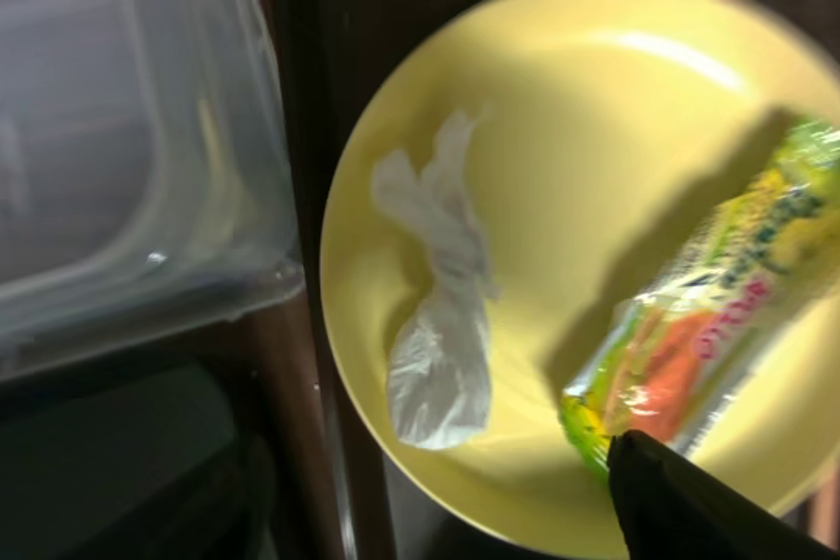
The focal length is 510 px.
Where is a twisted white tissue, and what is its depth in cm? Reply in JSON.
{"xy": [437, 375], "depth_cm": 15.2}
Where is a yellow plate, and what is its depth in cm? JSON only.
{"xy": [621, 91], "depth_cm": 17.5}
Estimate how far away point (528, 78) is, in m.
0.174
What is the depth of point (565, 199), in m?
0.178
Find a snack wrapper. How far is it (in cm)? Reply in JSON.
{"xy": [766, 255], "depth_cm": 16.5}
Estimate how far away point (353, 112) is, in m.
0.179
